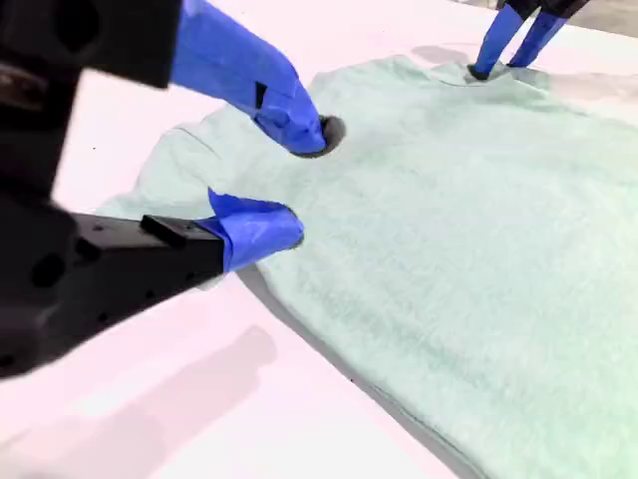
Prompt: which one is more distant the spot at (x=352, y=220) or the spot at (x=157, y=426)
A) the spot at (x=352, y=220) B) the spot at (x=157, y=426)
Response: A

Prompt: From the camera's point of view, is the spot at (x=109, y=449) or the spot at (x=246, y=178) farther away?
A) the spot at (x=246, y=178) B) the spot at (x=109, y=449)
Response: A

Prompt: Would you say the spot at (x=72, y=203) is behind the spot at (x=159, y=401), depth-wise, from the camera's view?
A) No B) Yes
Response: B

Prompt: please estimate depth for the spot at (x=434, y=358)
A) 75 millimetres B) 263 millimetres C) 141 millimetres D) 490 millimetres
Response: C

